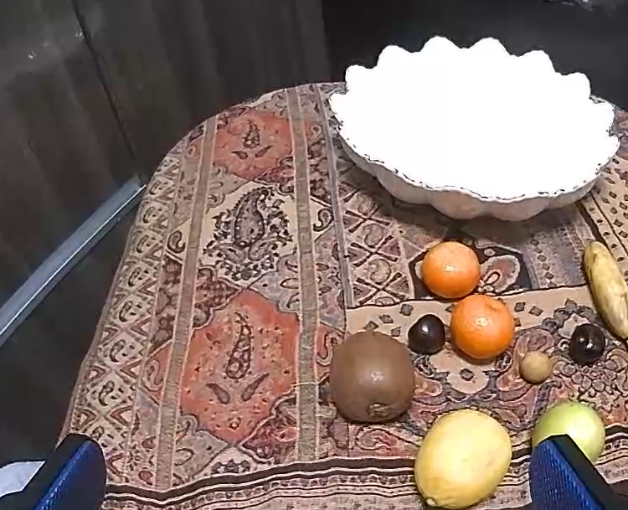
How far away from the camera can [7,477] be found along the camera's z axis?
30.5 centimetres

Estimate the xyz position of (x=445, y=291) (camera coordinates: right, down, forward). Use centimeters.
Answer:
(10.1, 2.7, 38.9)

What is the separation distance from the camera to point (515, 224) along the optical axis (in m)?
0.450

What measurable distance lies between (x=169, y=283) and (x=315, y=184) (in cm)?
17.5

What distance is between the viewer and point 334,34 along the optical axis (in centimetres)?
82.0

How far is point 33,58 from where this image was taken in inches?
17.98

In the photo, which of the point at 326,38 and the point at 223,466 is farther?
the point at 326,38

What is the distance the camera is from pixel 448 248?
1.292ft

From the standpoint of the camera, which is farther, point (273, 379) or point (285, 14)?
point (285, 14)

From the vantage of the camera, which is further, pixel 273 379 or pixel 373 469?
pixel 273 379

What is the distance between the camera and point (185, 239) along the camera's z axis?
0.483 m

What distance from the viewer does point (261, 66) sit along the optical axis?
79.6 centimetres

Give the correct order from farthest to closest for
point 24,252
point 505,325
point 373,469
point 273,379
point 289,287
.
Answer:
point 24,252, point 289,287, point 273,379, point 505,325, point 373,469

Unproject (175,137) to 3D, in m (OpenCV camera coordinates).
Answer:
(-0.192, -0.165, 0.689)

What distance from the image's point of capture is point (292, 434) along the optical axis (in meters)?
0.339

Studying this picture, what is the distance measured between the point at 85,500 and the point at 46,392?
617 mm

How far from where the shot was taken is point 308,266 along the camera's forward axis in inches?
17.41

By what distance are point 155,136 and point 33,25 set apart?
24.6 centimetres

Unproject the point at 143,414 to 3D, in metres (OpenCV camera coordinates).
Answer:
(-0.128, 0.118, 0.360)

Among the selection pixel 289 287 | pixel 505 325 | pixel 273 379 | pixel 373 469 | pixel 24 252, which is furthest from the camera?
pixel 24 252

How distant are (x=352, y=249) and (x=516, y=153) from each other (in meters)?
0.215

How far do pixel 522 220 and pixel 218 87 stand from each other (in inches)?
19.13

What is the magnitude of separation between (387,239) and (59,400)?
50.6 cm
